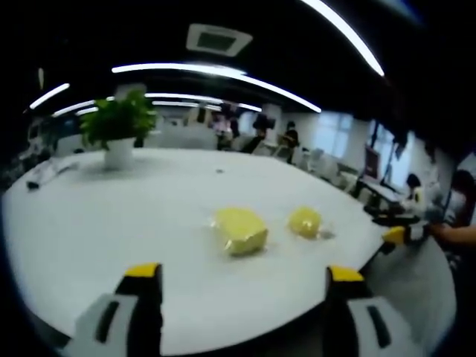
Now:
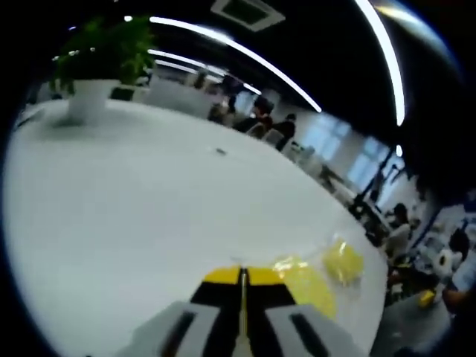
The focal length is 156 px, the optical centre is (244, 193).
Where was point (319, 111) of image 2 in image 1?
[319, 112]
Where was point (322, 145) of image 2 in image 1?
[332, 143]
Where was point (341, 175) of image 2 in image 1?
[356, 168]
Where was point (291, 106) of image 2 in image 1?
[293, 114]
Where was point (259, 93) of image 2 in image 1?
[260, 110]
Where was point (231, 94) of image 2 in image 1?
[232, 119]
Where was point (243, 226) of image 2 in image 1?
[227, 206]
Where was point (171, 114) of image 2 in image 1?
[182, 151]
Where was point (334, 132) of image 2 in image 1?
[339, 128]
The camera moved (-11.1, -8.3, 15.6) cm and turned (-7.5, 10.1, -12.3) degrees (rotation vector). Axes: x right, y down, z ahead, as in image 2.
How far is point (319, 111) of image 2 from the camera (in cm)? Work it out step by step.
In image 1: (319, 112)
Lens distortion: too large to triangulate
Depth ~ 427.5 cm
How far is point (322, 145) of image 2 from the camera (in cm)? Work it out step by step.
In image 1: (332, 143)
Lens distortion: too large to triangulate
Depth ~ 423.3 cm
